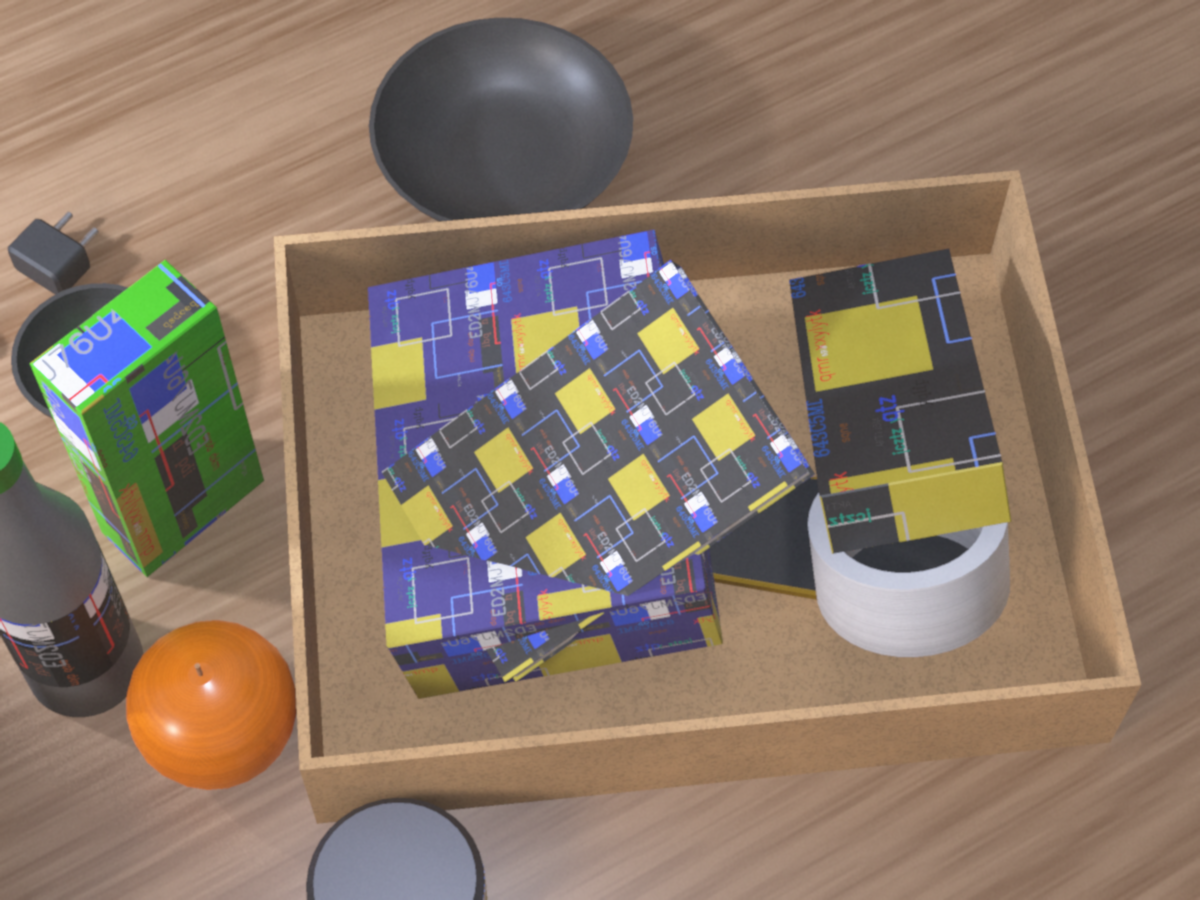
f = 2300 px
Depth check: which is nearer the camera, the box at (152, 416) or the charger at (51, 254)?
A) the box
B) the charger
A
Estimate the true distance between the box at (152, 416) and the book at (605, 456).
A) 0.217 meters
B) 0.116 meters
A
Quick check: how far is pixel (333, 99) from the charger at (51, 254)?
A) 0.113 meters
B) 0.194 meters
B
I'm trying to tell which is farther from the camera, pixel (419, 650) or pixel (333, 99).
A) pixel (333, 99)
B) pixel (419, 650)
A
